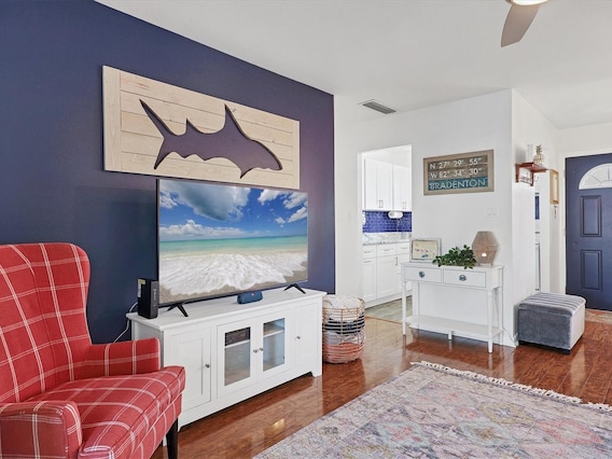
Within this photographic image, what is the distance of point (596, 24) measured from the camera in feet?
8.37

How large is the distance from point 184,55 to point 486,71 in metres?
2.43

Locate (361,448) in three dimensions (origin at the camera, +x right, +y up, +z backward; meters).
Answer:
(0.28, -1.11, -2.01)

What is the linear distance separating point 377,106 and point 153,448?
3747 mm

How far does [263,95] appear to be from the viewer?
3265 mm

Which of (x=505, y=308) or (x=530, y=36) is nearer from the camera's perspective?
(x=530, y=36)

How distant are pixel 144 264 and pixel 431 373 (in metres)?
2.21

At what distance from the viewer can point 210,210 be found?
2514mm

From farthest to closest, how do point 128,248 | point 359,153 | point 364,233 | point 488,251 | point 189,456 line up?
point 364,233, point 359,153, point 488,251, point 128,248, point 189,456

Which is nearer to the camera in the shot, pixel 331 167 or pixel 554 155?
pixel 331 167

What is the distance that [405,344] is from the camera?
12.5ft

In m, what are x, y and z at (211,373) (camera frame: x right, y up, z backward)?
(-0.55, -0.85, -2.36)

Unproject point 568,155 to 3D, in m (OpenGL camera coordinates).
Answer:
(3.58, 1.01, -5.38)

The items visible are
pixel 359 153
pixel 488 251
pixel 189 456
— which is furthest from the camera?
pixel 359 153

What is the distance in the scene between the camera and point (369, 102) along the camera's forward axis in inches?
165

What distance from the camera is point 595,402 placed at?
251 cm

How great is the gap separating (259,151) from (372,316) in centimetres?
274

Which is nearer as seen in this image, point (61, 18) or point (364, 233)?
point (61, 18)

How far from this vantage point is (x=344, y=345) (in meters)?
3.27

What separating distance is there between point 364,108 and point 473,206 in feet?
5.12

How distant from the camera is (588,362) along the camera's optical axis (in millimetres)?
3247

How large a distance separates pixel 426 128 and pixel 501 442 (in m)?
3.21

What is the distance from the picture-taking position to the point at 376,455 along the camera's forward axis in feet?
6.43
